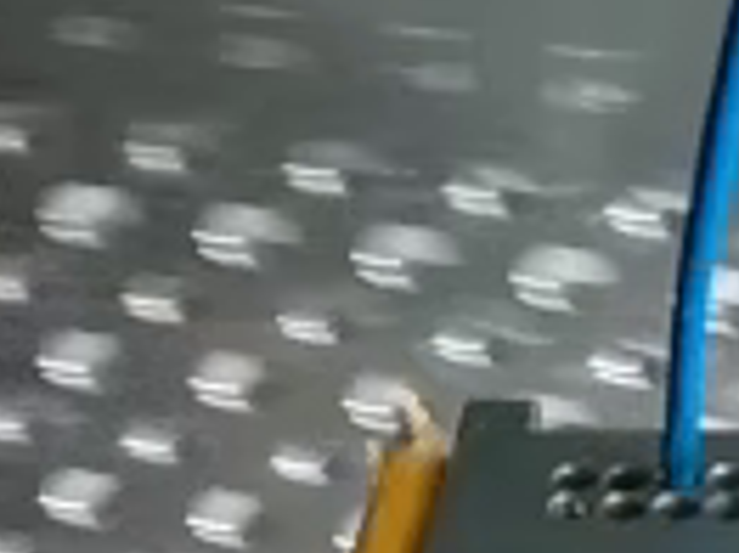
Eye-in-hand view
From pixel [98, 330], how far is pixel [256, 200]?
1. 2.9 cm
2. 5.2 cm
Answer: 1.
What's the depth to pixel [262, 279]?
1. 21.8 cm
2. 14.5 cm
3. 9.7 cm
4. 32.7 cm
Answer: 1.
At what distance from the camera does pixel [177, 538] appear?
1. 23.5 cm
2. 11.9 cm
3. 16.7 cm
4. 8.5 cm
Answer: 1.
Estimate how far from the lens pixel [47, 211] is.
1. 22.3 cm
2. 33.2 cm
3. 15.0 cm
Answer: 1.
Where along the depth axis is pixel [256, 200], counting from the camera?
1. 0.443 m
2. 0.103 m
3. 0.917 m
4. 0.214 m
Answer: 4.
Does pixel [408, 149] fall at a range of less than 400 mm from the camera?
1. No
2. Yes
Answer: 2.
